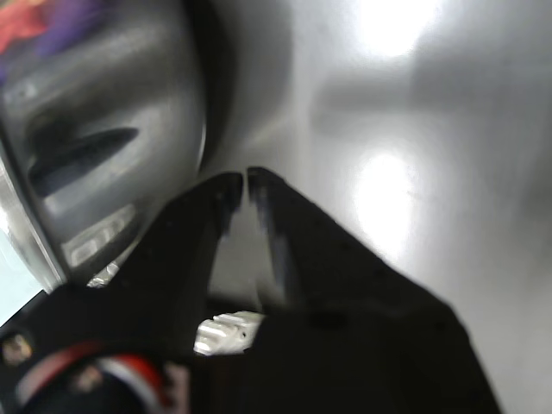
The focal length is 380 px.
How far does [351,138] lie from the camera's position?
13.7 cm

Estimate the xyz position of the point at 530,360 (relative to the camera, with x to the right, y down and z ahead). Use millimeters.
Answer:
(133, 77, 132)

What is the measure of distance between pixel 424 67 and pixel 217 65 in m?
0.09

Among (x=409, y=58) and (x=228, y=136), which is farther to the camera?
(x=228, y=136)

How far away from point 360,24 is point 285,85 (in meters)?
0.04

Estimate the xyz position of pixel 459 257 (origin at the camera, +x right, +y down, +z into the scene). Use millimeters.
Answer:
(78, 20, 134)

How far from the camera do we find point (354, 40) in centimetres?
11.2

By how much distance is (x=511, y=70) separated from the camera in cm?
8.4

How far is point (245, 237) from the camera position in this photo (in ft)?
0.71

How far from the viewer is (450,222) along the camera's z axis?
12.9cm

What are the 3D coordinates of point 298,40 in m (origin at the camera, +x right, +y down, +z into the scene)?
(0.012, -0.062, 0.124)

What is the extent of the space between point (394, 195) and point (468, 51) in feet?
0.22

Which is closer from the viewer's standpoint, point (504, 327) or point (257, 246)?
point (504, 327)

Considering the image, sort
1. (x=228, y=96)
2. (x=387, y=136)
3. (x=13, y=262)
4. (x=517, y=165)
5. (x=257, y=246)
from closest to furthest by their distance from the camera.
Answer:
(x=517, y=165)
(x=387, y=136)
(x=228, y=96)
(x=257, y=246)
(x=13, y=262)

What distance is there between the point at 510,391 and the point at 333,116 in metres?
0.18

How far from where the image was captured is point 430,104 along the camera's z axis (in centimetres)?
10.9

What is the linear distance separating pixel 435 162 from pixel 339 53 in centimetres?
5.1

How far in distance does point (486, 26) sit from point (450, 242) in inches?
3.40

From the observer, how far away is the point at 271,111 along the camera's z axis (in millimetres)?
153

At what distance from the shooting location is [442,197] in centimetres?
12.6

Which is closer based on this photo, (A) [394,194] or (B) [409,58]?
(B) [409,58]

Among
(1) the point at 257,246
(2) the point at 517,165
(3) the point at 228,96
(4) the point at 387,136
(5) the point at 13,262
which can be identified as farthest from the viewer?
(5) the point at 13,262

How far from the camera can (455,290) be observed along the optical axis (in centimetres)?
14.4
